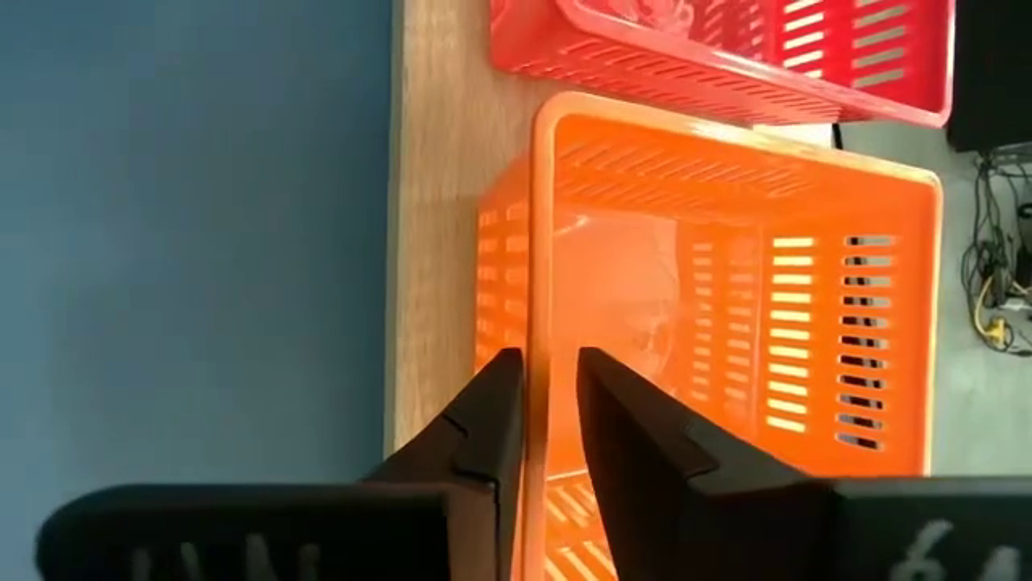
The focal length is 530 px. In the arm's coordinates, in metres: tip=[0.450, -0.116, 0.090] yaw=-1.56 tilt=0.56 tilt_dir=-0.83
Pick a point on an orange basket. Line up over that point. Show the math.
Orange basket: at (710, 323)
Where the gripper would land: (467, 347)
Error right in the picture ≈ 0.103 m
Error up in the picture ≈ 0.005 m
Picture right, in the arm's axes = (cos(yaw), sin(yaw)) = (cos(-1.56), sin(-1.56)) = (0.011, -1.000)
Picture up, in the arm's axes = (-sin(yaw), cos(yaw)) = (1.000, 0.011)
Move = error right × picture right + error up × picture up = 0.103 × (0.011, -1.000) + 0.005 × (1.000, 0.011) = (0.006, -0.103) m
Target = tip + move = (0.450, -0.116) + (0.006, -0.103) = (0.456, -0.219) m
Length of the move = √(0.006² + (-0.103)²) = 0.103 m
Lined up before the move (within 0.02 m)? 0.103 ≥ 0.02, so no
